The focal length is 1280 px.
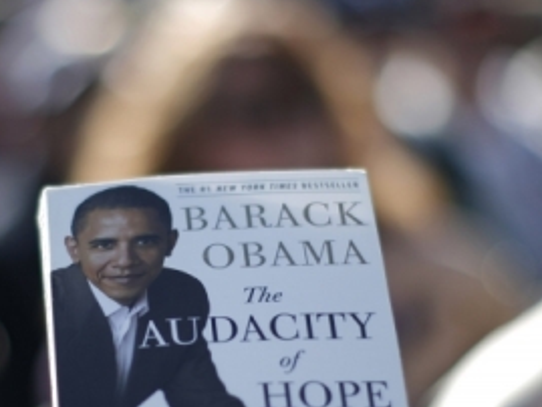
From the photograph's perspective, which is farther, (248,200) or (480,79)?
(480,79)

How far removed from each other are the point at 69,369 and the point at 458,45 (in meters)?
5.92

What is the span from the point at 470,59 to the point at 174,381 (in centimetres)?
583

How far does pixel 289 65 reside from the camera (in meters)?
3.09

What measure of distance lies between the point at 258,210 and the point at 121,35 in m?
5.30

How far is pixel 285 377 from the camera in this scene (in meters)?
0.92

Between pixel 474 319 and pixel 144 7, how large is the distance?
13.6 ft

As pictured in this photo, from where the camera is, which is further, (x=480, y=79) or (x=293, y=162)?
(x=480, y=79)

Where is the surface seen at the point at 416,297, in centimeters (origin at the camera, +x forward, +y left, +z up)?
(319, -36, -23)

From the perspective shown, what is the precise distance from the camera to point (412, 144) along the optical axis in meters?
4.79

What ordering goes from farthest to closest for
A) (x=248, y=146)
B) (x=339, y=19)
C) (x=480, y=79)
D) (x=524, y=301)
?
(x=339, y=19), (x=480, y=79), (x=524, y=301), (x=248, y=146)

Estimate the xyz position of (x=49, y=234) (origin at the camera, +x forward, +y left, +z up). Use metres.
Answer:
(0.95, 0.17, -0.02)

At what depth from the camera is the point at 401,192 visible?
3492 millimetres

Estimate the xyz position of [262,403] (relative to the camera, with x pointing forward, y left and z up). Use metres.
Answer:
(0.90, 0.01, -0.14)

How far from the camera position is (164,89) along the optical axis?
3040mm

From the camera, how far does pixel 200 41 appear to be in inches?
123

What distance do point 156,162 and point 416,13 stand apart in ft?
22.5

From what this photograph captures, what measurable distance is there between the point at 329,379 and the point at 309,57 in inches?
90.6

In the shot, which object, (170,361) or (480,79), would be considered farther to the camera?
(480,79)

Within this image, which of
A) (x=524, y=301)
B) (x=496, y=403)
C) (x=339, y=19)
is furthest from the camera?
(x=339, y=19)

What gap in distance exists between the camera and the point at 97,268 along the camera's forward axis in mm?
936

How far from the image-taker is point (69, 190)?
97cm

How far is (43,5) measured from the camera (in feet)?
23.4
